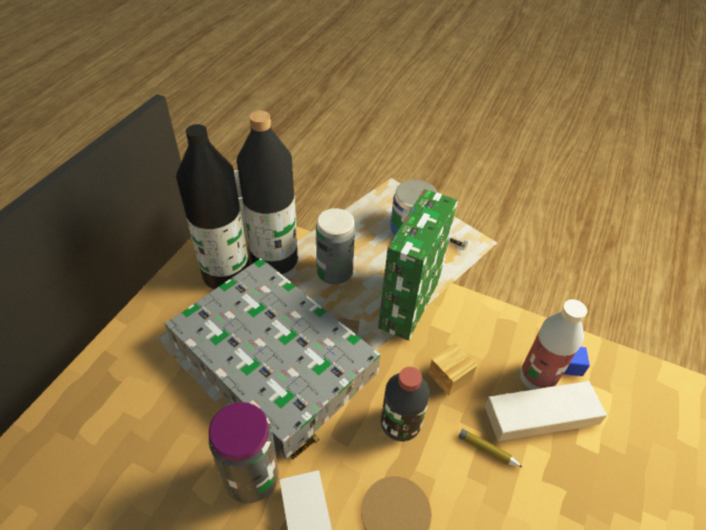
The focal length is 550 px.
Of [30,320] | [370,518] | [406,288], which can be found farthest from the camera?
[30,320]

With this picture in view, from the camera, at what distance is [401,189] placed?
3.437ft

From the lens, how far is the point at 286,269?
102.2cm

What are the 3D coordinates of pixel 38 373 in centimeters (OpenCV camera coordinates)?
(-56.2, 19.4, 98.1)

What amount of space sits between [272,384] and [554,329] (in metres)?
0.411

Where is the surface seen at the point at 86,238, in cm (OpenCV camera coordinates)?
(-47.3, -4.8, 97.6)

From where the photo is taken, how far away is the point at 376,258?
1060 mm

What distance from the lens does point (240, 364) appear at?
2.724 ft

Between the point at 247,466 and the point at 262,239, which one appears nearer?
the point at 247,466

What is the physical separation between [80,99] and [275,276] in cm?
211.6

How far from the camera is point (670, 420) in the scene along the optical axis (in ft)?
2.808

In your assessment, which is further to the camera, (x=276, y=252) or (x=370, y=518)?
(x=276, y=252)

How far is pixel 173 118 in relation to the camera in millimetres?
2474

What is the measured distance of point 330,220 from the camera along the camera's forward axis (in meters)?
0.933

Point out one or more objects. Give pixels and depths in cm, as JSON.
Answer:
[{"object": "bottle", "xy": [554, 347], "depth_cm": 79.3}, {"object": "box", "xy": [415, 263], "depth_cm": 79.7}]

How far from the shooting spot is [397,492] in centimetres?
76.4

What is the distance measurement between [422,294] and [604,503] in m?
0.385

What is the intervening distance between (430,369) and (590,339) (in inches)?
11.56
